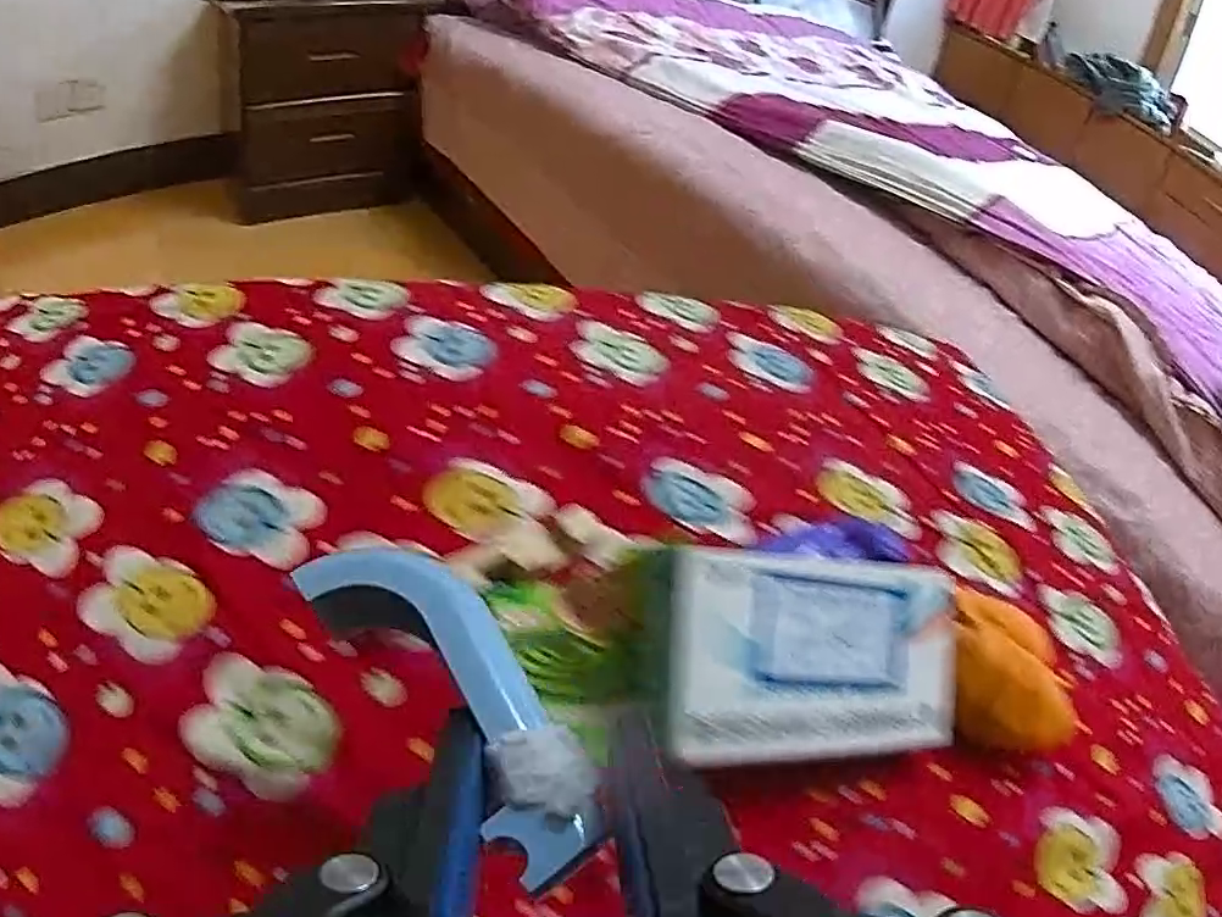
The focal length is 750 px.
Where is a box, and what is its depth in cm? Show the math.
Location: (786, 660)
Opposite edges: (801, 557), (801, 760)
Apparent span = 760 - 557 = 203 px
Real span ≈ 4.9 cm
Distance = focal length × real span / apparent span = 750 × 4.9 / 203 = 18.1 cm
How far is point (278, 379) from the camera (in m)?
0.261
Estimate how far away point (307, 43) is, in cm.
123.5
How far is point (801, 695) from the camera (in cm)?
17.0
